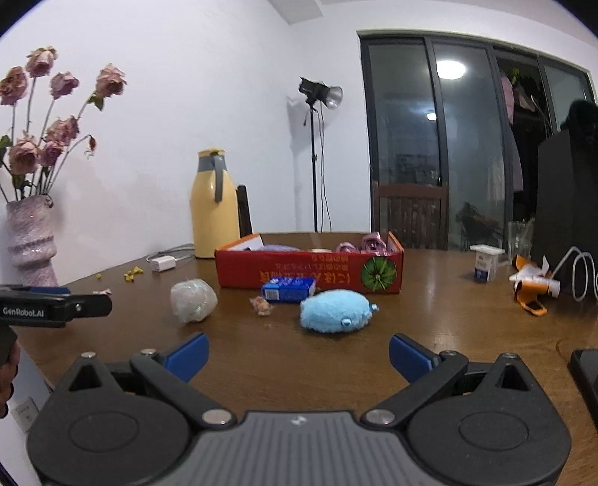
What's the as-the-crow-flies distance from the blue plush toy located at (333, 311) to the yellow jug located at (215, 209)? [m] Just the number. 0.529
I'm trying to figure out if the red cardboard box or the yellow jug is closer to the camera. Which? red cardboard box
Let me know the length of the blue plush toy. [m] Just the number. 0.091
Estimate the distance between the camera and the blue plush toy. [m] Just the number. 0.319
